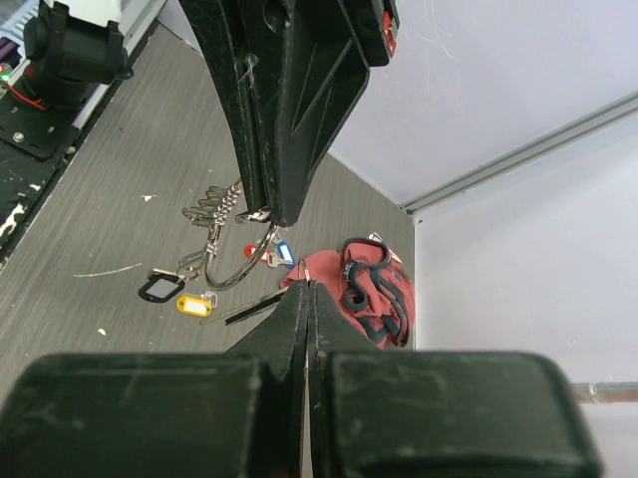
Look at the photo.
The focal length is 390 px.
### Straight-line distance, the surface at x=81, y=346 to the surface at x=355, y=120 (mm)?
668 millimeters

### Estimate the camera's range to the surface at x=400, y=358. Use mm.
Roughly 35 millimeters from the viewpoint.

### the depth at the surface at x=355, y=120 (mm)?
About 853 millimeters from the camera.

